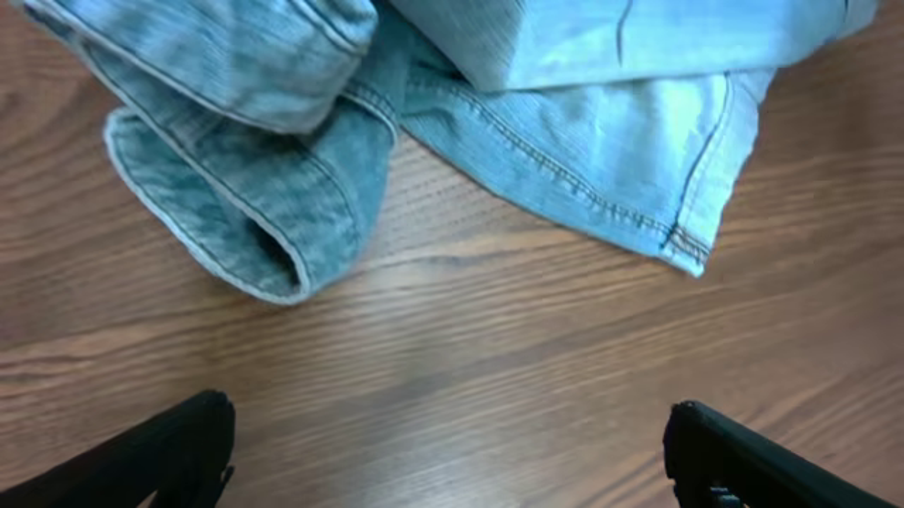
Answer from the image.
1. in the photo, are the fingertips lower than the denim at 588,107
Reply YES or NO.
YES
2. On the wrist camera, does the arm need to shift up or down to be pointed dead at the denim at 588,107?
up
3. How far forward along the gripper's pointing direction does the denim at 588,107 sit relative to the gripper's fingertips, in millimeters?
226
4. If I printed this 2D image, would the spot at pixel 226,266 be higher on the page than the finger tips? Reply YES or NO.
YES
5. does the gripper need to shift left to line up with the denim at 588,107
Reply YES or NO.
NO
